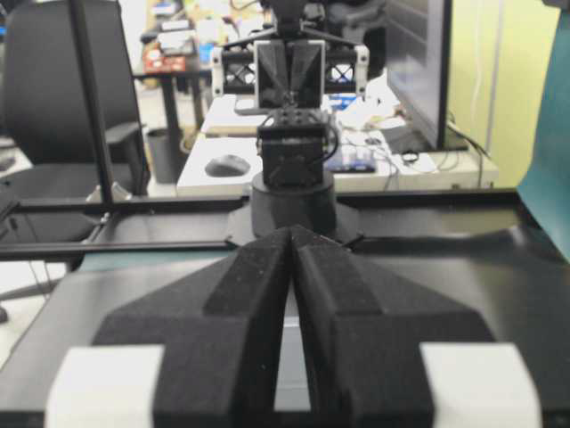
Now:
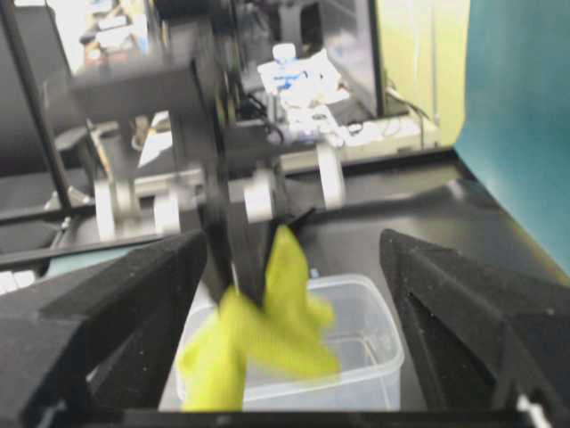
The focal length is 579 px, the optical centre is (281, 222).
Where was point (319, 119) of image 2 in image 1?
[373, 144]
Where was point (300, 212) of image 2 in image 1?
[349, 238]
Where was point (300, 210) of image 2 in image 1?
[349, 237]
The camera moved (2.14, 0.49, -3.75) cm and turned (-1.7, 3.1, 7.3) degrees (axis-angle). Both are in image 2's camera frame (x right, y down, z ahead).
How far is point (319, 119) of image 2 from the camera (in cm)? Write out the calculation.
Same point in image 1: (373, 144)
Lens distortion: small
With the camera's turn undone = (373, 144) rotated by (1.7, -3.1, -7.3) degrees = (330, 118)
Disparity in x = 330 - 319 = 11 px
Pixels from centre = 330 - 281 = 49 px
Depth = (focal length · move right - pixels from centre · move ahead) / disparity = (579 · 2.14 - 49 · (-3.75)) / 11 = (1239.06 - (-183.75)) / 11 = 1422.81 / 11 = 129.3 cm
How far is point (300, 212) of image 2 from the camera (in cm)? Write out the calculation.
Same point in image 1: (349, 238)
Lens distortion: small
With the camera's turn undone = (349, 238) rotated by (1.7, -3.1, -7.3) degrees = (318, 214)
Disparity in x = 318 - 300 = 18 px
Pixels from centre = 318 - 281 = 37 px
Depth = (focal length · move right - pixels from centre · move ahead) / disparity = (579 · 2.14 - 37 · (-3.75)) / 18 = (1239.06 - (-138.75)) / 18 = 1377.81 / 18 = 76.5 cm
